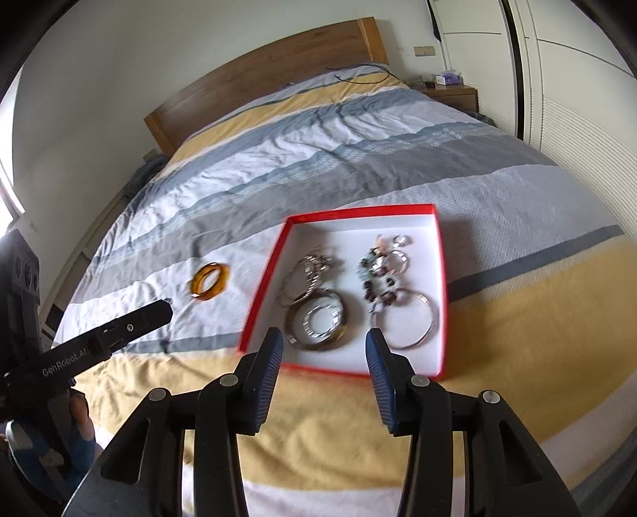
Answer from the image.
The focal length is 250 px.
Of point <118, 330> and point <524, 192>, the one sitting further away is point <524, 192>.
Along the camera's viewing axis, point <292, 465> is 17.8 cm out.
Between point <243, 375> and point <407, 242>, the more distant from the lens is point <407, 242>.
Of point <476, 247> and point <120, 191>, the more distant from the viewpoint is point <120, 191>.
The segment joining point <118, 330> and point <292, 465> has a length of 19.0 cm.
